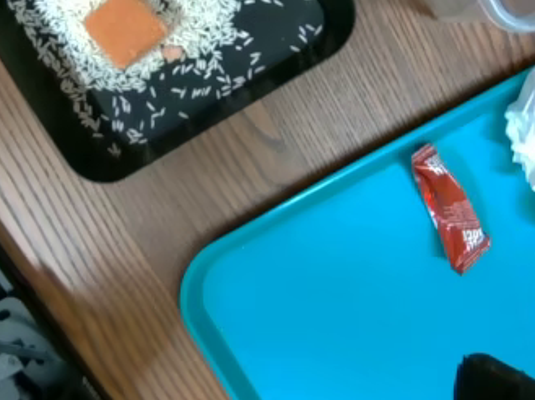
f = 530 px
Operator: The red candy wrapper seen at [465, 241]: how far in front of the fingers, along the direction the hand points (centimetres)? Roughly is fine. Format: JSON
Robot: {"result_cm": 21}
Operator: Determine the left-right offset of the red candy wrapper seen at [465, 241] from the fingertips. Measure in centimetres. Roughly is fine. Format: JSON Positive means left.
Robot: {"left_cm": -16}
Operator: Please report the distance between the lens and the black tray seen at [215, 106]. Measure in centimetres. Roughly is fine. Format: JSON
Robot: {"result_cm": 34}
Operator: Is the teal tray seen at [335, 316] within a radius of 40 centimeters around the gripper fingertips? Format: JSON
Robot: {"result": true}
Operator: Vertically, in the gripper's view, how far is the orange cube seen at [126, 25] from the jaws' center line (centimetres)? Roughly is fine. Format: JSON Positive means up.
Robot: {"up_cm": 2}
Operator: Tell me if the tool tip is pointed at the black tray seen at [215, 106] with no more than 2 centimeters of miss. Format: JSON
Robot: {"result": false}
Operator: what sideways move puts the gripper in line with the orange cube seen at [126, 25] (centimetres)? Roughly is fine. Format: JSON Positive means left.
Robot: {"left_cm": 5}
